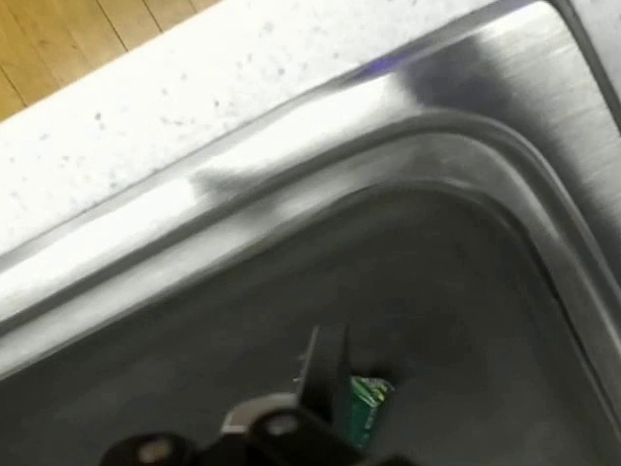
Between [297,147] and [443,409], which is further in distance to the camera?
[443,409]

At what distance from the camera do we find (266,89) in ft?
0.844

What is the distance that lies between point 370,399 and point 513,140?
20.2 cm

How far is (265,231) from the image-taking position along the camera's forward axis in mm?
276

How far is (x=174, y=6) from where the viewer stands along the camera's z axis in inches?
43.71

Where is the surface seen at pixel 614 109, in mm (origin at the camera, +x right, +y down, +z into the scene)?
(108, -44, 246)

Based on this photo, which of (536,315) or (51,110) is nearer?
(51,110)

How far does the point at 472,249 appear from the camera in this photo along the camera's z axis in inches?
15.30

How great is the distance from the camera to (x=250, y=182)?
0.864ft

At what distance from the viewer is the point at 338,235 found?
393 millimetres

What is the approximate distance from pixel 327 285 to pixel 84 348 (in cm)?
14.1

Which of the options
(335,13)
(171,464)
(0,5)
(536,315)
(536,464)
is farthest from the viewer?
(0,5)

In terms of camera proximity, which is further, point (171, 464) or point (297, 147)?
point (297, 147)

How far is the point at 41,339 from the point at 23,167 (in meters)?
0.067

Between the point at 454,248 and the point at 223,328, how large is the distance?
0.138 m

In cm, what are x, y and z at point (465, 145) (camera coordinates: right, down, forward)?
(5.6, -3.1, 25.6)

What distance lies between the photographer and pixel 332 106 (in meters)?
0.255

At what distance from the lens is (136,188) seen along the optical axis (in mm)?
269

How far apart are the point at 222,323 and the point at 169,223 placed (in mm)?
157

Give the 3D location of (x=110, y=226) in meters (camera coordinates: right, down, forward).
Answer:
(-0.071, -0.002, 0.272)

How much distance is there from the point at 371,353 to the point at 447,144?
18.8 centimetres

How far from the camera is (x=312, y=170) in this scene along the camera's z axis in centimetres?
26.4

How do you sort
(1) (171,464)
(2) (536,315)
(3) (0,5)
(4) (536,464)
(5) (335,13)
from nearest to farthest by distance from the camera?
(1) (171,464), (5) (335,13), (2) (536,315), (4) (536,464), (3) (0,5)
